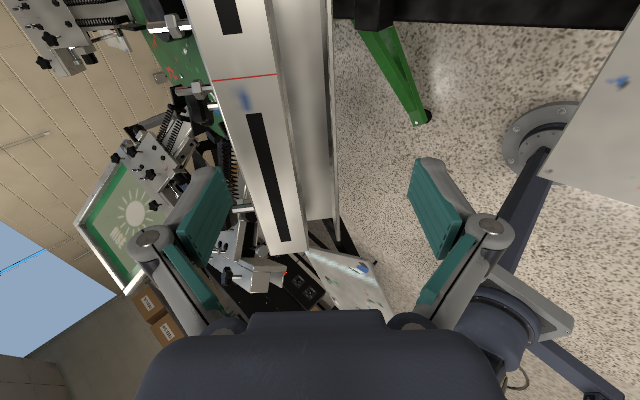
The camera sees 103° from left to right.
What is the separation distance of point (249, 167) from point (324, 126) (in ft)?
0.285

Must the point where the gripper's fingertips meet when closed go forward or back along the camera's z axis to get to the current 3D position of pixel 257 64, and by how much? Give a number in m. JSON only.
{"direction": "forward", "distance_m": 0.033}

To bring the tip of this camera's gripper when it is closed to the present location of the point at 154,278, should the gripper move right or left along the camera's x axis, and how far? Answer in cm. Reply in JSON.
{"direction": "left", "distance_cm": 5.9}

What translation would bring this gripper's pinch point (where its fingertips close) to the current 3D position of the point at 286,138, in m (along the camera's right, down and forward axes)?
(-0.026, -0.039, 0.070)

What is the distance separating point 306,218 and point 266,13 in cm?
22.7

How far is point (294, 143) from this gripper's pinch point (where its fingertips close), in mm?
133

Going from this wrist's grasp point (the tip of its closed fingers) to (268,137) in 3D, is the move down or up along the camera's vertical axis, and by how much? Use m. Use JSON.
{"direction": "up", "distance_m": 0.039}

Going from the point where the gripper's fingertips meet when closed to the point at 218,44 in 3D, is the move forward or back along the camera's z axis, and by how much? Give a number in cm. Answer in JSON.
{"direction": "forward", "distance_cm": 2.4}

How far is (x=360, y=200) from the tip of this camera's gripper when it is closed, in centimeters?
210.4

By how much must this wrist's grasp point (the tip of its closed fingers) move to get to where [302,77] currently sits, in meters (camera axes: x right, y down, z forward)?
(-0.014, -0.097, 0.088)

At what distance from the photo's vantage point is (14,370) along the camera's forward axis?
9.666 feet

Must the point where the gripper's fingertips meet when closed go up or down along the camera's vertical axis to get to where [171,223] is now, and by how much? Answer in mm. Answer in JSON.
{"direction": "down", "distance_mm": 19}

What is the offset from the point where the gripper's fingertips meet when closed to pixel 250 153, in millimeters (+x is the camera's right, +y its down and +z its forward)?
(-57, -28, 76)

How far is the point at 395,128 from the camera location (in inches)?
62.63

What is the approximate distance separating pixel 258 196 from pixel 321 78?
0.396 ft

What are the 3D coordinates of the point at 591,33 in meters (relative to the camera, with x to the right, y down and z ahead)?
(0.921, -0.565, 0.870)

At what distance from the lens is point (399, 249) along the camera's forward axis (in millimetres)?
2207

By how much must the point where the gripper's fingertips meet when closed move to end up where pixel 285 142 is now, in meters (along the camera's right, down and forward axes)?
(-0.027, -0.036, 0.072)

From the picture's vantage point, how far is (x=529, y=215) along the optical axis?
787 millimetres

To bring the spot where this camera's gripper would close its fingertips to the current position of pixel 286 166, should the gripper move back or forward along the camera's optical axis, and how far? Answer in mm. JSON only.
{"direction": "forward", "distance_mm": 88}
